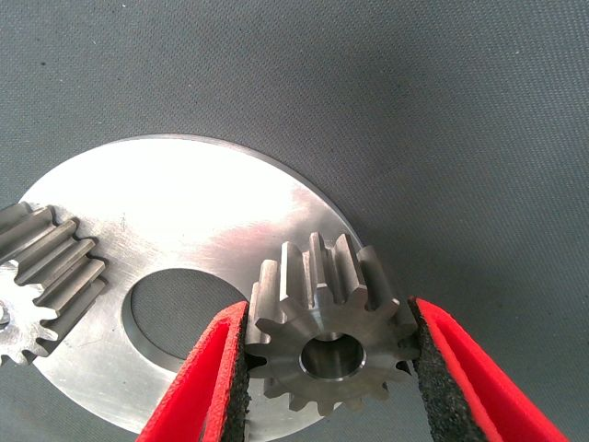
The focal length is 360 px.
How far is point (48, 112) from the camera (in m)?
0.104
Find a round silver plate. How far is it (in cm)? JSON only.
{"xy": [167, 202], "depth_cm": 10.6}
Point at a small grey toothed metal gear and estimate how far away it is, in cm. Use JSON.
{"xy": [329, 329], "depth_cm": 7.9}
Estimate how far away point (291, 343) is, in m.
0.081
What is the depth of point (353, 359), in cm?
8.8
